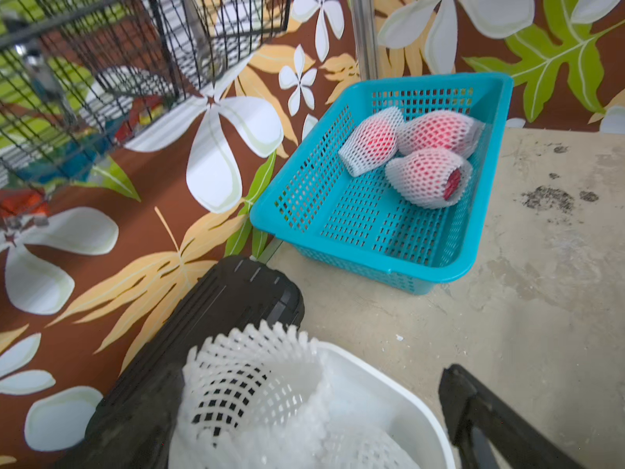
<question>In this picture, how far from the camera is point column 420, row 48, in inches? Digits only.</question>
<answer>20.2</answer>
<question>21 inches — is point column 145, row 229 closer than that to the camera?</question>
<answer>Yes</answer>
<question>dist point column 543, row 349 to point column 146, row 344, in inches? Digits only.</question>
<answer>17.0</answer>
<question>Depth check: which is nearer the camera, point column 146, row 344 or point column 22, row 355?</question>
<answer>point column 22, row 355</answer>
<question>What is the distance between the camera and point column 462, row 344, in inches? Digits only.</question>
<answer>11.1</answer>
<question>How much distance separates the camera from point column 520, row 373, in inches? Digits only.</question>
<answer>10.0</answer>
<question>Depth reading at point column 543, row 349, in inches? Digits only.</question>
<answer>10.2</answer>
